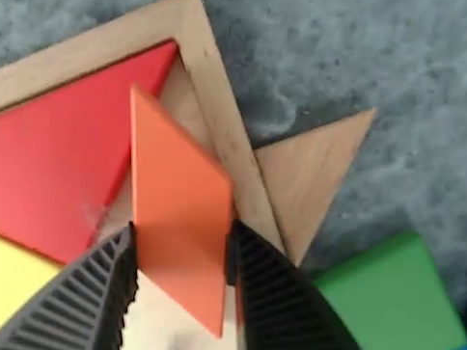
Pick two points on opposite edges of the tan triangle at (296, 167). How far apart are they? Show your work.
Real span ~ 2.4 cm
Endpoints: (258, 148), (337, 188)
Apparent span = sqrt((337 - 258)**2 + (188 - 148)**2) = 89 px
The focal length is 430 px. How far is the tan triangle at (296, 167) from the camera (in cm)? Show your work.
Depth = focal length * real span / apparent span = 430 * 2.4 / 89 = 11.6 cm
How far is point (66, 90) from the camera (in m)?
0.120
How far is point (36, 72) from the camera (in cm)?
12.1
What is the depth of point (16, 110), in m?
0.122
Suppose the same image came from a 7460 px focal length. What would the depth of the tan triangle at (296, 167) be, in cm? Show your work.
Depth = focal length * real span / apparent span = 7460 * 2.4 / 89 = 201.2 cm
